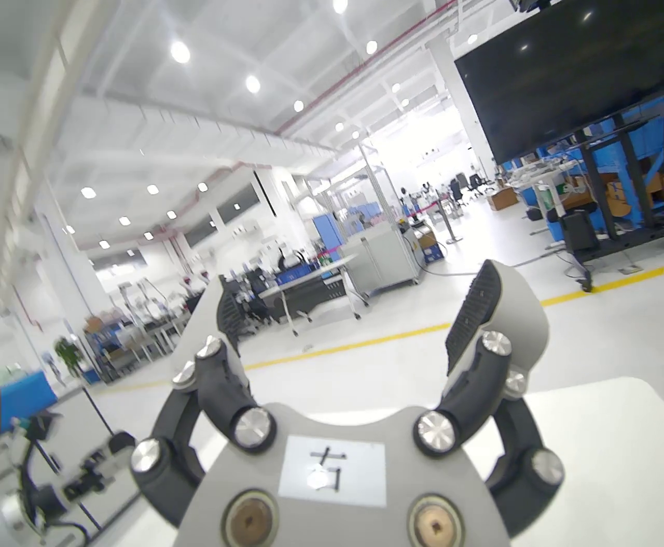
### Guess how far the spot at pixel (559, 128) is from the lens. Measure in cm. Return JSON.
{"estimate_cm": 159.7}

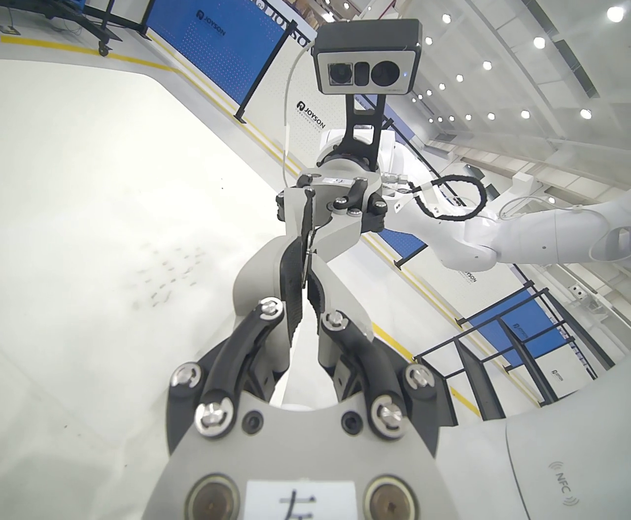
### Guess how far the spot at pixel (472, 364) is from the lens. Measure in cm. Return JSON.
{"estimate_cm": 170.3}

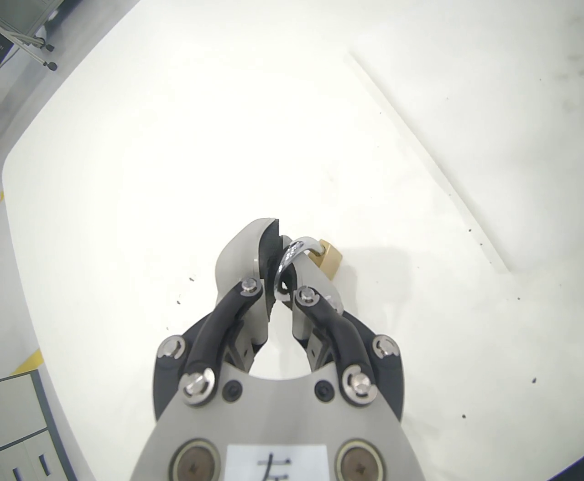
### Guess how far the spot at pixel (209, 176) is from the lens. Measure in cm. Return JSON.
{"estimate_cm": 18.5}

